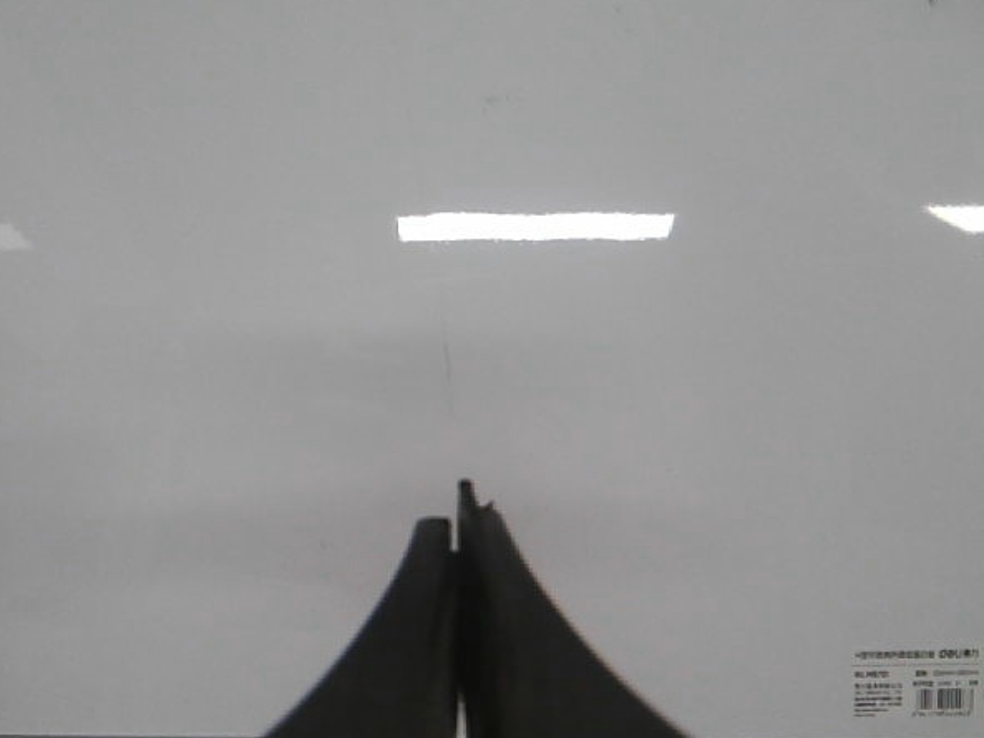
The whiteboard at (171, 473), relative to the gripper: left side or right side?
Left
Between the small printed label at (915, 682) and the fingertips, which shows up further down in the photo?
The small printed label at (915, 682)
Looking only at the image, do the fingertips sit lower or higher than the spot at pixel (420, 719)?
Higher
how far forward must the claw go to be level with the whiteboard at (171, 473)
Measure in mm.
185 mm
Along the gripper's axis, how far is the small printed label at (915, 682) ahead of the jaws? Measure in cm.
16.6 cm
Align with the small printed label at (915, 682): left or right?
Right
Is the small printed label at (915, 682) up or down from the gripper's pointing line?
Down
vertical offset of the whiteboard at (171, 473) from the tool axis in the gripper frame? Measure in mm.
85 mm down
